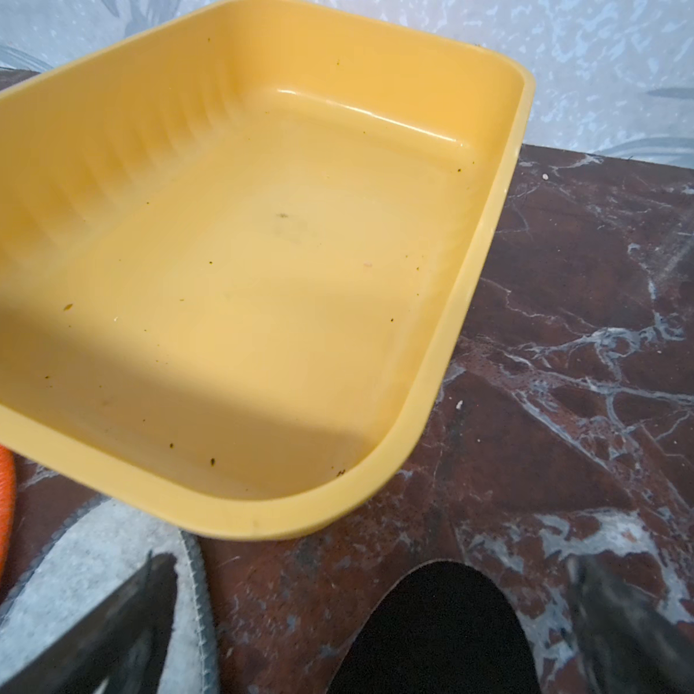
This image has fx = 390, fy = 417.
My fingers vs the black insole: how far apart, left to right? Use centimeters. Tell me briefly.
That's 2.5cm to the right.

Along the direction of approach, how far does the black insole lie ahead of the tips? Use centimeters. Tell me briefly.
1.9cm ahead.

